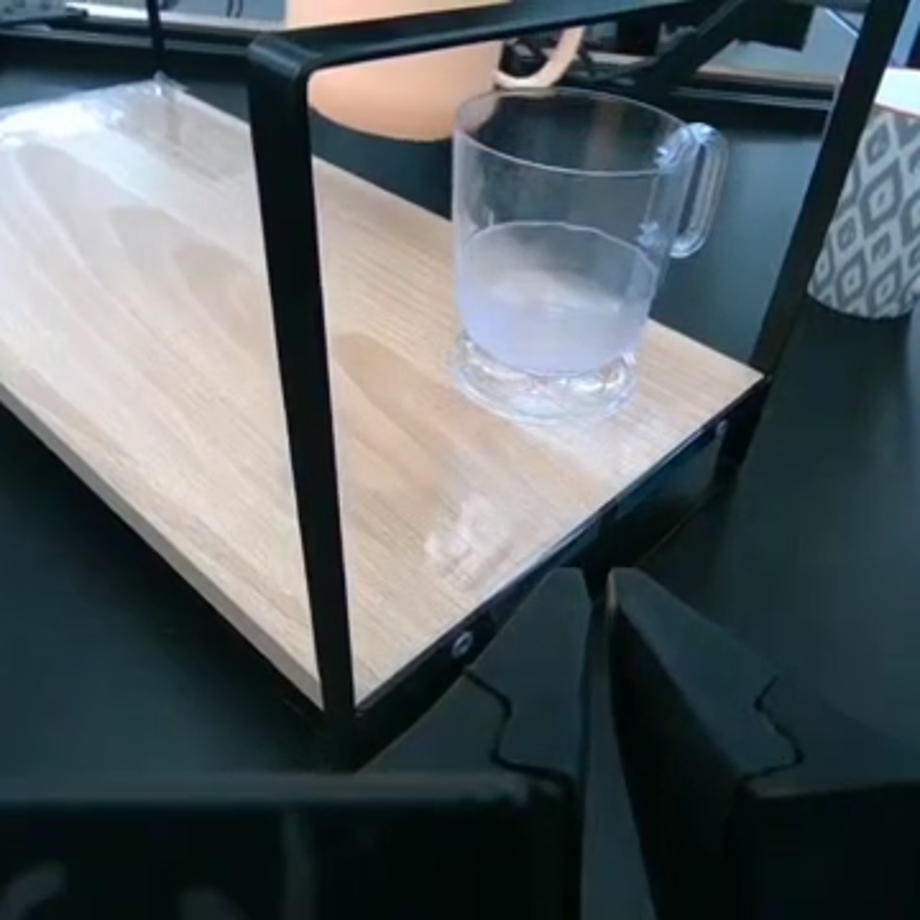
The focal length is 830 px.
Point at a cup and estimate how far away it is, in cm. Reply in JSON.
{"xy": [571, 295], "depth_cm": 25.1}
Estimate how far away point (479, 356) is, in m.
0.288
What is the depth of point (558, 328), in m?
0.259
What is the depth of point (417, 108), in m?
0.326
